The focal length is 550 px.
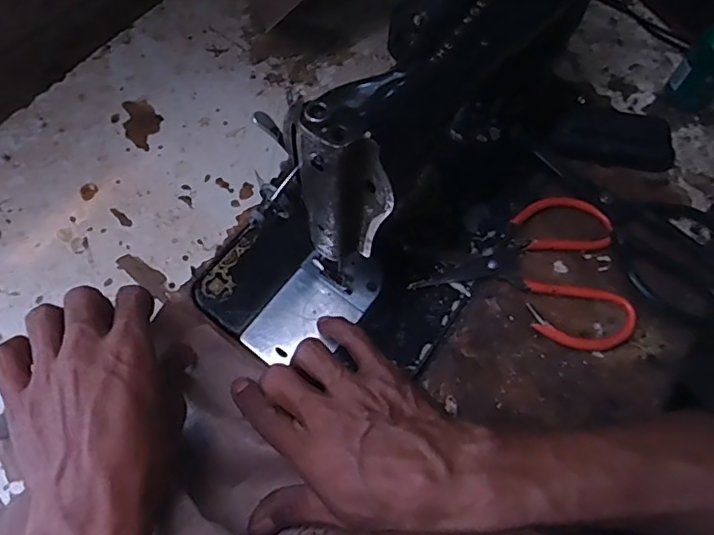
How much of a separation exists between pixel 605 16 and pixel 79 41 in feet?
1.91

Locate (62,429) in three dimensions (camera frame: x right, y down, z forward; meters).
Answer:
(-0.154, 0.083, 0.298)

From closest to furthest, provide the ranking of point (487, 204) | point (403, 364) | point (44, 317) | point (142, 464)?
1. point (142, 464)
2. point (44, 317)
3. point (403, 364)
4. point (487, 204)

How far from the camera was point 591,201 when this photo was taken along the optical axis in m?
0.46

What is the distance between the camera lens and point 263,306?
430 millimetres

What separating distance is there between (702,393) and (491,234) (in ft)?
2.21

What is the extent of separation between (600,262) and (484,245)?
93mm

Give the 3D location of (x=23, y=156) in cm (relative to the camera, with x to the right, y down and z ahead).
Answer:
(-29.4, -9.9, 47.3)

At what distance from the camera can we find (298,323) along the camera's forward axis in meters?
0.42

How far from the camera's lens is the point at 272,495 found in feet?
1.18

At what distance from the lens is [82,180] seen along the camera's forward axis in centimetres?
46.7

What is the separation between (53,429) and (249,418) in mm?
124

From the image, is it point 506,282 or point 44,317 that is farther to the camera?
point 506,282

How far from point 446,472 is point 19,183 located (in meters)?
0.41

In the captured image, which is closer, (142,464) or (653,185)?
(142,464)

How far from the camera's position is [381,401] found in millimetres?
350

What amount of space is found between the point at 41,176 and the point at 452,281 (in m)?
0.36

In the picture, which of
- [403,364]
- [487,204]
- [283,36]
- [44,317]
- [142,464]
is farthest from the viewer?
[283,36]

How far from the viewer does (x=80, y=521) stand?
0.914 ft

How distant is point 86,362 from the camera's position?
12.26 inches

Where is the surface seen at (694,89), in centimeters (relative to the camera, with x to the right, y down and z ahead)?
(29.9, -15.8, 47.8)

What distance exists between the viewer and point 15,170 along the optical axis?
46.9cm

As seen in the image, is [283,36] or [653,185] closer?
[653,185]
